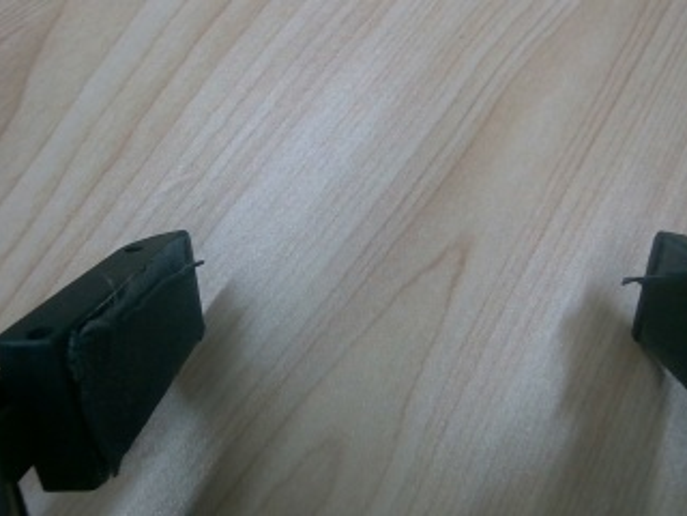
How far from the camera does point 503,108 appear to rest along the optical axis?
0.116 metres

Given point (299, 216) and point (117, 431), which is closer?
point (117, 431)

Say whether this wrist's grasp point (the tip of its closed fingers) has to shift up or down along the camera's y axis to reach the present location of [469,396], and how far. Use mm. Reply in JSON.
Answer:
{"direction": "down", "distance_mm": 26}

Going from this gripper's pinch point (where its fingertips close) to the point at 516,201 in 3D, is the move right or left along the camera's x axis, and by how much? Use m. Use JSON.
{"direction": "right", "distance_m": 0.021}

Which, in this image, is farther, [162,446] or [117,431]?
[162,446]

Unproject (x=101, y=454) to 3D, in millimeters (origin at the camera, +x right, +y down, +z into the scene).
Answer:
(-32, 26, 65)

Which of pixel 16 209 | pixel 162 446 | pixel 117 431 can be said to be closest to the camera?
pixel 117 431

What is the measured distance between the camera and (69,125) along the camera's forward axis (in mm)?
123

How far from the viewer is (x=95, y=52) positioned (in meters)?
0.132

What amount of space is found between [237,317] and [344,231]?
30 mm

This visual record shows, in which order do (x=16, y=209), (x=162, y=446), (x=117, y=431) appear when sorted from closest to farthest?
(x=117, y=431), (x=162, y=446), (x=16, y=209)

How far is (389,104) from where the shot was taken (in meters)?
0.119

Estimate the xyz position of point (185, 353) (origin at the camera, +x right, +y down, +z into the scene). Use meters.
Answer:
(-0.028, 0.017, 0.087)

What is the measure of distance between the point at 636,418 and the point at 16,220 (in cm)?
14.2

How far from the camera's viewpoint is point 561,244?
0.102 metres

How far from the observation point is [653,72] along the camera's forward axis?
117mm

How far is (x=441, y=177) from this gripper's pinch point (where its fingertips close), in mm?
22

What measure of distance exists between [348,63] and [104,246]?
7.6 cm

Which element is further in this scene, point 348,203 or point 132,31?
point 132,31

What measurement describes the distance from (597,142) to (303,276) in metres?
0.079

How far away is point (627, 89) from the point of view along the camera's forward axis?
0.380 feet

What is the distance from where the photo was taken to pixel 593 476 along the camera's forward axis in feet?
0.277

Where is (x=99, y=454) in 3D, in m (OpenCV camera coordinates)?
(-0.032, 0.026, 0.065)

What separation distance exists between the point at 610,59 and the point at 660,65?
0.013 m

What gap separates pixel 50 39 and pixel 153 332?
0.347ft

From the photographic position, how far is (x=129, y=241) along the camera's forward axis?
11.0 cm

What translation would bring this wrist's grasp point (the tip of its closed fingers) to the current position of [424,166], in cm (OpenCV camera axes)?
(0.0, -2.4, 0.1)
